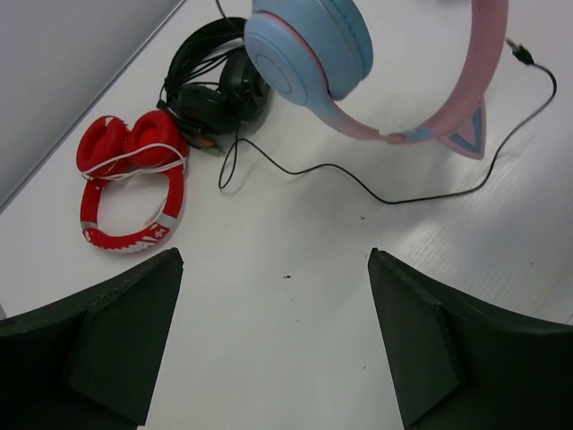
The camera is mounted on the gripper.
Does point x=426, y=346 or the cat ear at pixel x=466, y=139 sit farther from the camera? The cat ear at pixel x=466, y=139 is further away.
For this image, is point x=365, y=333 less than 20 centimeters away from the camera? Yes or no? No
Which of the cup at pixel x=309, y=46 and point x=345, y=352 is the camera farther from? Point x=345, y=352, it's more distant.
What is the depth value of point x=495, y=412? Roughly 6.5 centimeters.
Say which is more distant from the camera: point x=301, y=137 or point x=269, y=397. It would be point x=301, y=137.
From where this photo was taken, how far away is point x=549, y=138? 36.1 centimeters.
